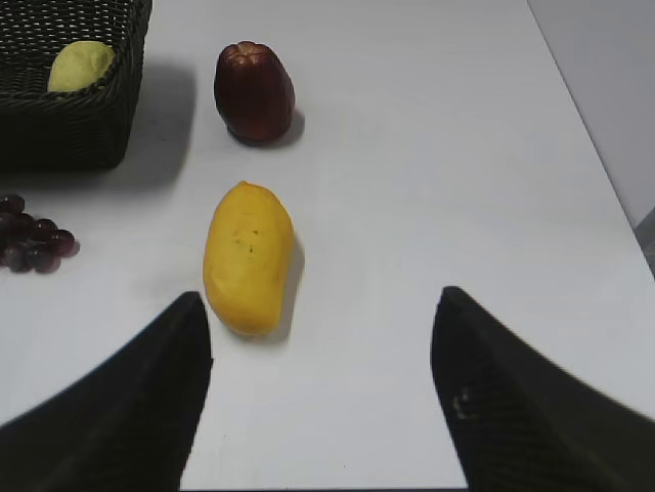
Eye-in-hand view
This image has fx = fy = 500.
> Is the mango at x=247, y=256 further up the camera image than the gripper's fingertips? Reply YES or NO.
YES.
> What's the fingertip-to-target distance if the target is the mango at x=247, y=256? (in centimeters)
It measures 18.9 centimeters.
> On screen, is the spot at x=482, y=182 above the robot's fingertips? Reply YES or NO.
YES.
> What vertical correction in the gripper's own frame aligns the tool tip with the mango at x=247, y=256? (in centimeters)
It's 6.8 centimeters down in the gripper's frame.
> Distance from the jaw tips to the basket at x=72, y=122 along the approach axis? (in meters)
It's 0.251 meters.
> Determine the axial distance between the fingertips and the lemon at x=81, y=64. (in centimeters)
Approx. 33.0 centimeters.
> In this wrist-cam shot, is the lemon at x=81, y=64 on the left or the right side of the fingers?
Left!
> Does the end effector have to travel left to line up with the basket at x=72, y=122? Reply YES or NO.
YES
